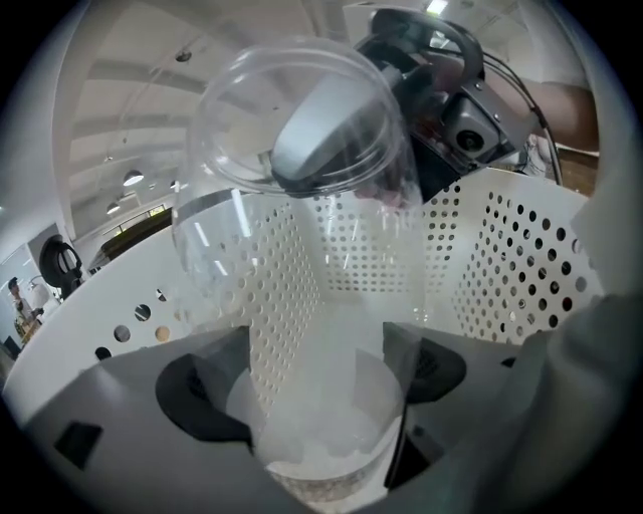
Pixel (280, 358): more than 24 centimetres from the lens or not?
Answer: Nope
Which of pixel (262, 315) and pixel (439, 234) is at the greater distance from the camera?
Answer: Pixel (439, 234)
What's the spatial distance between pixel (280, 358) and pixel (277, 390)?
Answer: 4.1 centimetres
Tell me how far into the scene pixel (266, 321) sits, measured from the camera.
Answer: 15.0 centimetres
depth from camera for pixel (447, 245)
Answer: 17.2 centimetres
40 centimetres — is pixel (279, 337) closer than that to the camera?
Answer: Yep
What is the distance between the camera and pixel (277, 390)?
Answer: 14.3 centimetres
